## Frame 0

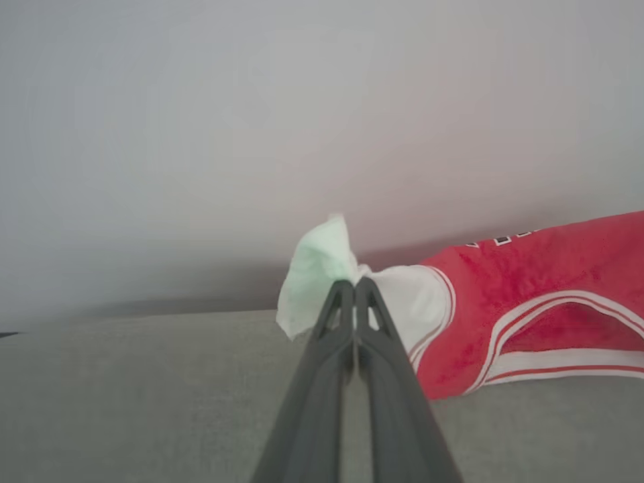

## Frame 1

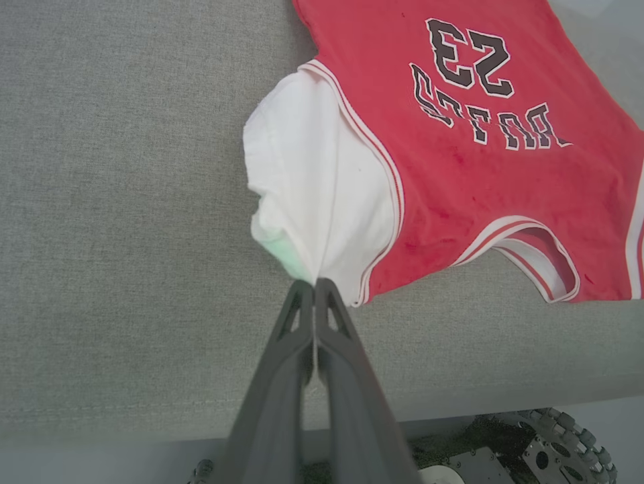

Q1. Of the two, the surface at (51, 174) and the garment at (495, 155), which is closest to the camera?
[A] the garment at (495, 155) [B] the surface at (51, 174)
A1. [B] the surface at (51, 174)

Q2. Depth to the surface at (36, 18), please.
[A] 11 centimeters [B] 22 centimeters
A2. [B] 22 centimeters

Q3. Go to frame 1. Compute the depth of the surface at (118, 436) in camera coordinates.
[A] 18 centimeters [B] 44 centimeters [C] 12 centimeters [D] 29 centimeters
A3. [A] 18 centimeters

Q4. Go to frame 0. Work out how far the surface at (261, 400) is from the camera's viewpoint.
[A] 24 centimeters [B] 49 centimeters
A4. [A] 24 centimeters

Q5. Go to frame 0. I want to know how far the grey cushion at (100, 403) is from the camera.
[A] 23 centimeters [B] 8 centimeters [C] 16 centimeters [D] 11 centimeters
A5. [A] 23 centimeters

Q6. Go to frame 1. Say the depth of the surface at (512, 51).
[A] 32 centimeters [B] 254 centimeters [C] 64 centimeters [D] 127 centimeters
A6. [A] 32 centimeters

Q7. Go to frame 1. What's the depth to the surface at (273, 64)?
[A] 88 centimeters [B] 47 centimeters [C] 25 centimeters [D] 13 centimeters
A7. [C] 25 centimeters

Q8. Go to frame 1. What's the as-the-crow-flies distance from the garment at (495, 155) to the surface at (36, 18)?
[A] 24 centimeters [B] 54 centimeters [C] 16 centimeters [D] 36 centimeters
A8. [D] 36 centimeters

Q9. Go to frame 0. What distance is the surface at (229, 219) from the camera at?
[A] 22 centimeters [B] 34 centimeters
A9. [B] 34 centimeters

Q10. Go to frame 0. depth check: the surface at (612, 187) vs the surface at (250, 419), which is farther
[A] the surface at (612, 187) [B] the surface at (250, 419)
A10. [A] the surface at (612, 187)

